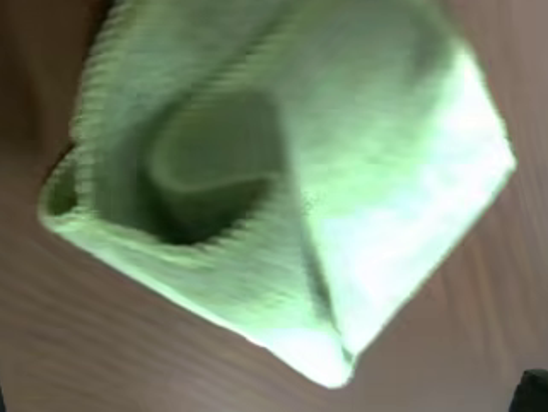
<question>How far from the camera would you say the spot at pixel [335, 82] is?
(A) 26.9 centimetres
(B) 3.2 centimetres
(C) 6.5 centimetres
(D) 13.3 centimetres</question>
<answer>D</answer>
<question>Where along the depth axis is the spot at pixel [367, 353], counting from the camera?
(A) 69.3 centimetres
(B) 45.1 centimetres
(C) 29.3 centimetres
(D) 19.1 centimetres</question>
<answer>C</answer>
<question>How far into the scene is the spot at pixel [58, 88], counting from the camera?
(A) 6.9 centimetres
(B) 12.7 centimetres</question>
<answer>B</answer>
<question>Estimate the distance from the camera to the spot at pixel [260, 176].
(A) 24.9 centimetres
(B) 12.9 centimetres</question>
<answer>B</answer>
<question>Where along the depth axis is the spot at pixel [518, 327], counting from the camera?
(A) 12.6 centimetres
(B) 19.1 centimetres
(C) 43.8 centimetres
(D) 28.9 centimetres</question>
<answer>C</answer>
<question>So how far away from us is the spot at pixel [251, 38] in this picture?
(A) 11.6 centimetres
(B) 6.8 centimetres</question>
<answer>A</answer>
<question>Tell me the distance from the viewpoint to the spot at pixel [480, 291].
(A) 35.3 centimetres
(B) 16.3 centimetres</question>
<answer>A</answer>
